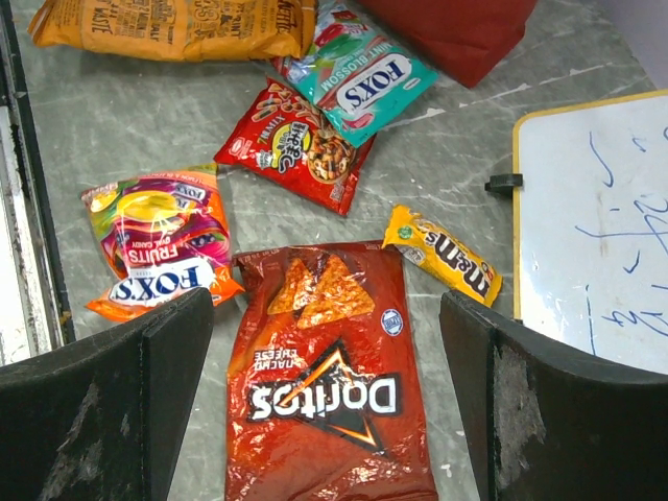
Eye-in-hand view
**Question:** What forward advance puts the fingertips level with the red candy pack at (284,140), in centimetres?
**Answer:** 25.9

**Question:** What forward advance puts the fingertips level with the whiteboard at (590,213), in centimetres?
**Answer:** 18.3

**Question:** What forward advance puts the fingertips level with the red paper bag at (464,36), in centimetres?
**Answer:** 35.0

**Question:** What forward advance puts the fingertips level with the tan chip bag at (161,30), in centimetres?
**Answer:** 36.5

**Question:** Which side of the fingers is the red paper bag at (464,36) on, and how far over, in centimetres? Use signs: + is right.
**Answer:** 12.8

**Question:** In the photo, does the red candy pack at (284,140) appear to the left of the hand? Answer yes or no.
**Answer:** Yes

